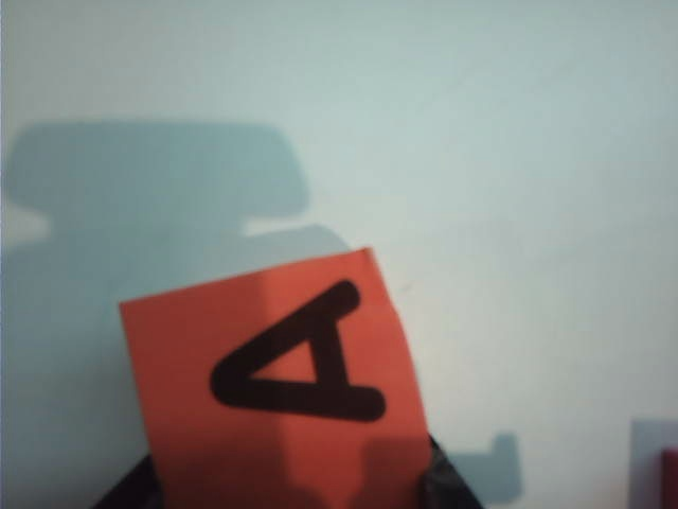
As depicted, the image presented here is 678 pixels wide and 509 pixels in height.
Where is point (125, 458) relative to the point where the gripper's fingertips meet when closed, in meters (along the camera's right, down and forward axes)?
(-0.053, 0.019, 0.041)

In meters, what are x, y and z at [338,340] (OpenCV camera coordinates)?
(-0.002, 0.016, 0.090)

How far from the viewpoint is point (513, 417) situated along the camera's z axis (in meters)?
0.14

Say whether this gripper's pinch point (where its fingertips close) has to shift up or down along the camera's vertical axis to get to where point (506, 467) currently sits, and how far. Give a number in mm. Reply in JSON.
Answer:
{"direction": "down", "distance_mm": 22}

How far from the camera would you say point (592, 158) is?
0.465 feet

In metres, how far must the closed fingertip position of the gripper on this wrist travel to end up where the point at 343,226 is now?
0.07

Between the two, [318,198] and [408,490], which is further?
[318,198]

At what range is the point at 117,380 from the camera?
5.38 inches

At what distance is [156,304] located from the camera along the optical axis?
0.288 ft

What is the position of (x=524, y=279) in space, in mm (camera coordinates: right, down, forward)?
(51, 7, 140)

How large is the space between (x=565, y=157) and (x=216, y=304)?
109mm

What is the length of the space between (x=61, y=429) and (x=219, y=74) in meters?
0.11

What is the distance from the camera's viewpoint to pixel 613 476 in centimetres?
13.8

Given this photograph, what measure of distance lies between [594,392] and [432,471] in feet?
0.26

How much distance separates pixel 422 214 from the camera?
14.0cm

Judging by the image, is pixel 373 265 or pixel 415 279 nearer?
pixel 373 265

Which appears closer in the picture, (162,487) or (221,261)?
(162,487)

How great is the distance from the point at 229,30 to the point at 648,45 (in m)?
0.12

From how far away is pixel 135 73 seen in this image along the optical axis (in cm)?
14.1

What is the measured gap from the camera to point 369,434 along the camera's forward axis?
0.09 metres

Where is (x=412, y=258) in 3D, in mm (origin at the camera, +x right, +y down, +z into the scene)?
(19, 1, 139)

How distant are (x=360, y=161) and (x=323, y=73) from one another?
0.03 m

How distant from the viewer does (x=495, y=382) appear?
13.8cm

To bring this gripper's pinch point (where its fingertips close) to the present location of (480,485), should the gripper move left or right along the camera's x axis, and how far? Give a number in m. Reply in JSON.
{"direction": "right", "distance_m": 0.047}

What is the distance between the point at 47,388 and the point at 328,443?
9.5cm
